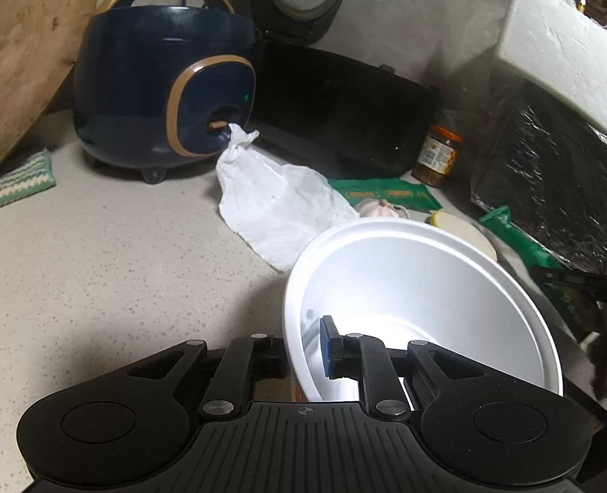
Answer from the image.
| measured depth of the point at x=220, y=263 | 21.6 cm |
| d(the point at x=302, y=240, the point at x=220, y=263) | 8.2 cm |
| distance camera to the point at x=461, y=102 | 53.1 cm |
| further back: the point at x=144, y=279 or the point at x=502, y=199 | The point at x=502, y=199 |
